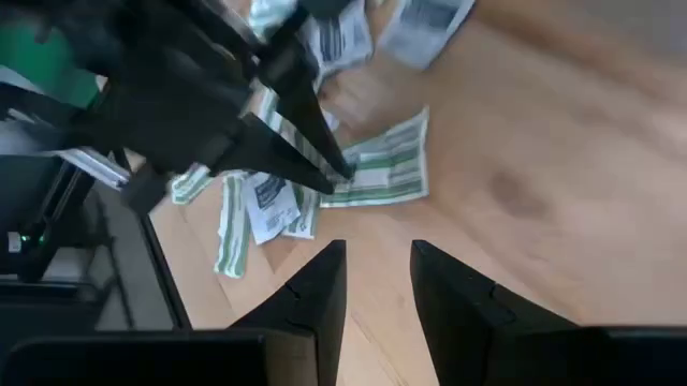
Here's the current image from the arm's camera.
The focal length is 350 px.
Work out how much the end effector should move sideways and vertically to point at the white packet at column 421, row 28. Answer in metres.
0.035 m right, 0.077 m up
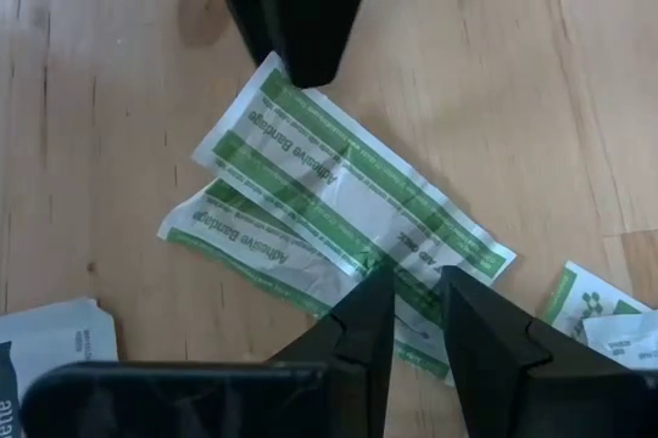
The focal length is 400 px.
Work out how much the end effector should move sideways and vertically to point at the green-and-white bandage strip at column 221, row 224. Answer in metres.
0.054 m left, 0.018 m up
